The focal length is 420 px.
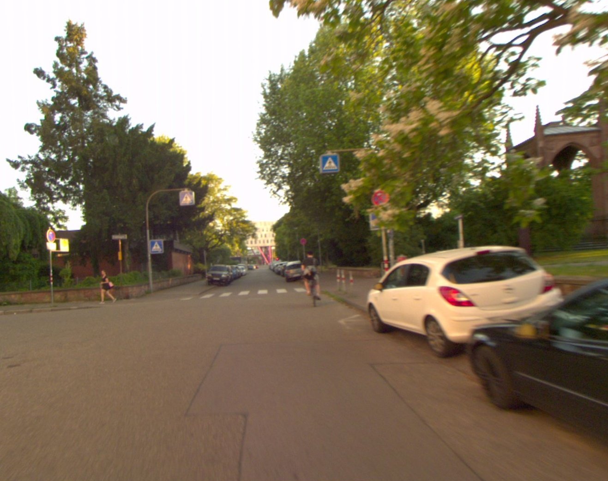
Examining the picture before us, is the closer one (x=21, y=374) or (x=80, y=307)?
(x=21, y=374)

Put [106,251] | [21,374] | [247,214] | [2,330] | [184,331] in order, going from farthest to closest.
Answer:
[247,214] → [106,251] → [2,330] → [184,331] → [21,374]

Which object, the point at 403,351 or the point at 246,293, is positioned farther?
the point at 246,293

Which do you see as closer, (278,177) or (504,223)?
(504,223)

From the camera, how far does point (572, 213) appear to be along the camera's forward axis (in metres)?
29.8

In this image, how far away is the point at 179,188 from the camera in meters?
30.2

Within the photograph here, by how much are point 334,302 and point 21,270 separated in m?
17.5

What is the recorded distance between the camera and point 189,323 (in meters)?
11.6

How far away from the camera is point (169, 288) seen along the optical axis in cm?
2910

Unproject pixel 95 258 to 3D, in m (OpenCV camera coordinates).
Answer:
(-14.66, 1.22, 27.31)

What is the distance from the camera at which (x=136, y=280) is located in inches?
917

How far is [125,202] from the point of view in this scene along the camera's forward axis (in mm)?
27785

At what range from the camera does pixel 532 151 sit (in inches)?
1516

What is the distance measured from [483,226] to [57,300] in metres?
26.8

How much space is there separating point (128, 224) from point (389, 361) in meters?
22.7

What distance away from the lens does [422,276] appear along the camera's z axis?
6855 mm

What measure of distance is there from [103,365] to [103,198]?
65.4 ft

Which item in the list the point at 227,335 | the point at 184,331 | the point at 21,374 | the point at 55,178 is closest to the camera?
the point at 21,374

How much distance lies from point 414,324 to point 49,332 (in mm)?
10347

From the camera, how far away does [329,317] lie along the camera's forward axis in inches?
478

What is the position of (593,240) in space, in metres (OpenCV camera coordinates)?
(21.40, 0.24, 36.52)

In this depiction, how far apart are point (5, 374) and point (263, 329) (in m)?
5.73

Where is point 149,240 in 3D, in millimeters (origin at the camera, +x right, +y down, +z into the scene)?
(-11629, -57, 29811)
